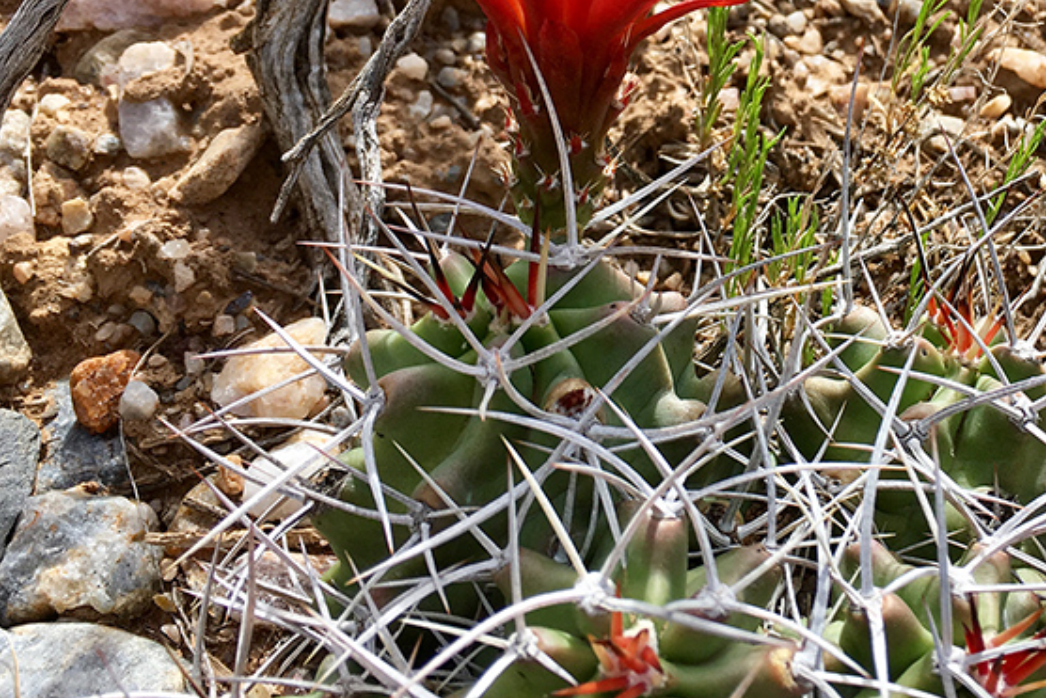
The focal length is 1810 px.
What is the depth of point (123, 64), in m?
0.407
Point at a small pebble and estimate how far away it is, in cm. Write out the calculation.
Position in the image: (273, 375)
Edge pixels: (219, 407), (328, 330)
Apparent size = sqrt((328 - 219)^2 + (407 - 330)^2) = 133 px
Real size: about 2.8 cm
Depth = focal length * real size / apparent size = 1810 * 2.8 / 133 = 38.1 cm
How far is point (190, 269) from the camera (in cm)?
38.8
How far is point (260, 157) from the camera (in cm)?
40.4
